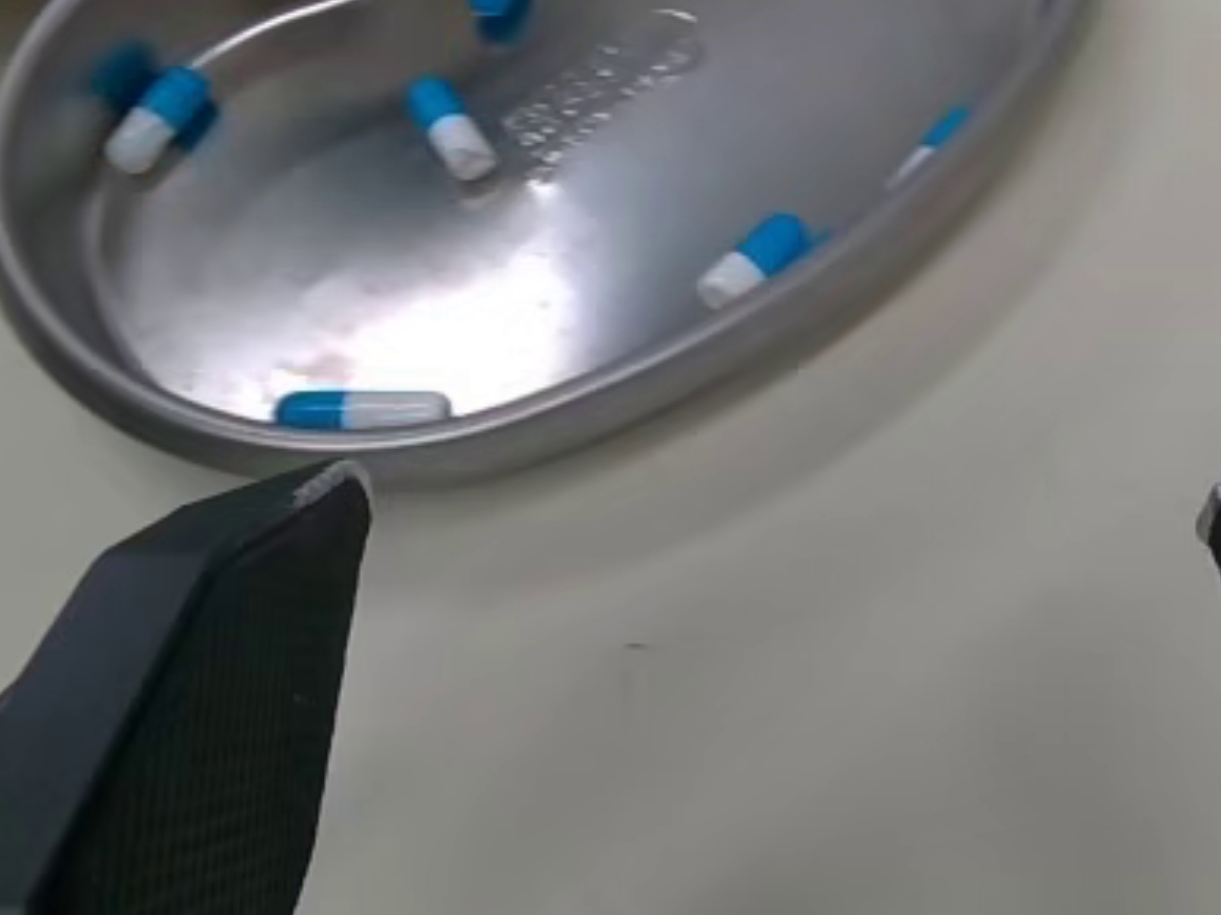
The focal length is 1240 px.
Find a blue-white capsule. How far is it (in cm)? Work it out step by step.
Position in the image: (175, 102)
Edges: (115, 166), (201, 73)
Size in pixels = sqrt((201 - 115)^2 + (166 - 73)^2) = 127 px
Real size: about 2.0 cm
Distance from the camera = focal length * real size / size in pixels = 1240 * 2.0 / 127 = 19.5 cm
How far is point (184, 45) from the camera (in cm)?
19.9
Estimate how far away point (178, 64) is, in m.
0.199
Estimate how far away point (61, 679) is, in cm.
6.3
